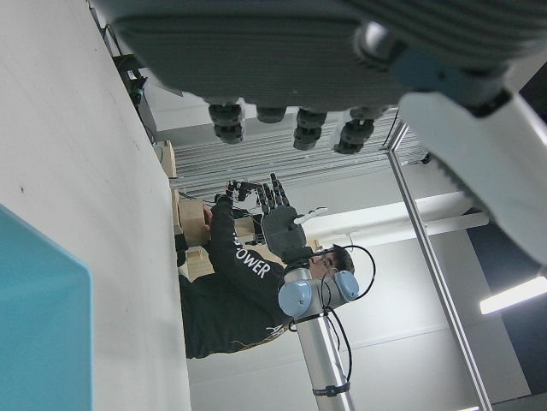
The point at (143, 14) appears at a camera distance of 8 cm.
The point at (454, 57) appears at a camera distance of 6 cm.
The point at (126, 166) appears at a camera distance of 94 cm.
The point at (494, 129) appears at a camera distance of 7 cm.
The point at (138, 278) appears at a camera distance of 88 cm.
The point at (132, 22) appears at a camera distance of 8 cm.
